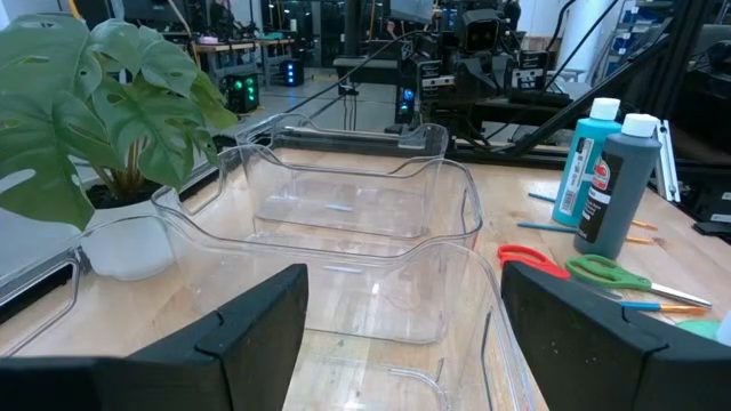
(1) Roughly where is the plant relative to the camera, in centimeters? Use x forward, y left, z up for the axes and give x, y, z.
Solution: (25.9, 16.8, 5.9)
